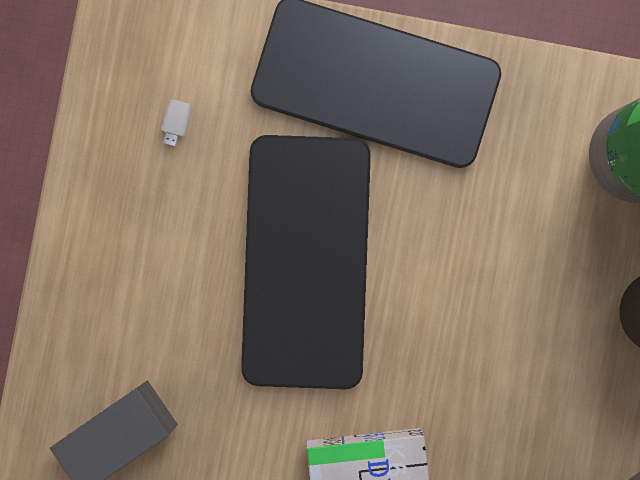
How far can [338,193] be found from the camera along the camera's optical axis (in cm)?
66.0

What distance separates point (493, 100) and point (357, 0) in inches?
35.78

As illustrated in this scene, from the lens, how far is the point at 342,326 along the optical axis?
659 mm

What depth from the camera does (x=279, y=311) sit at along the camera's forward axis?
2.161 ft

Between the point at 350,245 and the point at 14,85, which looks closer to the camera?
the point at 350,245

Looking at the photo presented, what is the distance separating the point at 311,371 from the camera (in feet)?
2.160

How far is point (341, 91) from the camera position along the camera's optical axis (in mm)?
660

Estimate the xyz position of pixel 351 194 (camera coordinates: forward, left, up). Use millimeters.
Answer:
(660, -19, 27)

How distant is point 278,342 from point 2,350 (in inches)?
38.14

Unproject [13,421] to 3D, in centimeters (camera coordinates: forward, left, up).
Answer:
(66.6, 18.6, -11.0)

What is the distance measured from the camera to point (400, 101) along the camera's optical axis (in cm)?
66.0

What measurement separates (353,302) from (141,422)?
143 millimetres

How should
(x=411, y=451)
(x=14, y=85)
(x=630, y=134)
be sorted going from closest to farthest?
(x=630, y=134) < (x=411, y=451) < (x=14, y=85)

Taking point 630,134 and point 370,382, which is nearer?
point 630,134

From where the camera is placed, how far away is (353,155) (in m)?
0.660

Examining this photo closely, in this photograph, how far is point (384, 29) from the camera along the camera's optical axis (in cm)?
66.1

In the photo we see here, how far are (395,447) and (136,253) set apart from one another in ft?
0.637
